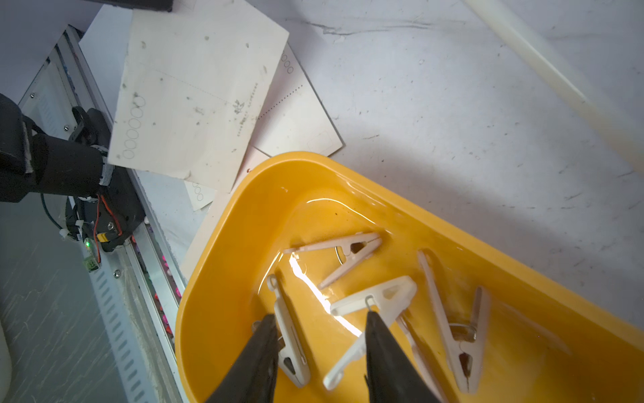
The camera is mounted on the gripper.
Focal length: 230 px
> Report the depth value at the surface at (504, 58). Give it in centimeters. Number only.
16.0
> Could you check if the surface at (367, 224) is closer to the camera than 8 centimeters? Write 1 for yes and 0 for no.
0
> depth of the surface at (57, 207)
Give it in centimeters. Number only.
34.5
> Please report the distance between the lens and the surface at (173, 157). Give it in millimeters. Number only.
185
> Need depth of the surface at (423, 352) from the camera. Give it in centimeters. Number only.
15.1
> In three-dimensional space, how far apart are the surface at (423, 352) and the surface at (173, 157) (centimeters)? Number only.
23.1
